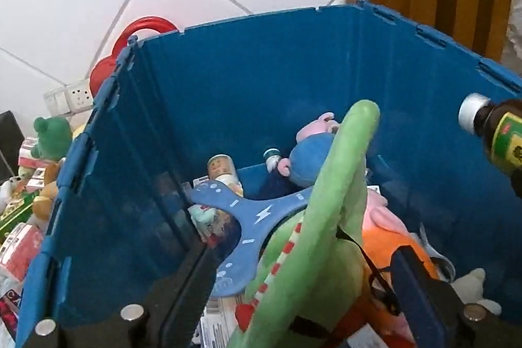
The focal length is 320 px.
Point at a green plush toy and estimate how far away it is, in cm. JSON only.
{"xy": [282, 294], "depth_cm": 11.2}
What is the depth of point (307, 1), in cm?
70.7
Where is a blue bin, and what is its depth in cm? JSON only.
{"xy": [233, 88], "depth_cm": 51.8}
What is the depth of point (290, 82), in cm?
54.6
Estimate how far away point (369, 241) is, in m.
0.29
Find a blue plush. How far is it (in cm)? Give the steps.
Position in the image: (308, 156)
Edge pixels: (295, 183), (318, 133)
Size in the image = sqrt((318 - 295)^2 + (183 - 133)^2) = 55 px
Physical size ≈ 8.7 cm
Depth = focal length * physical size / size in the image = 320 * 8.7 / 55 = 50.6 cm
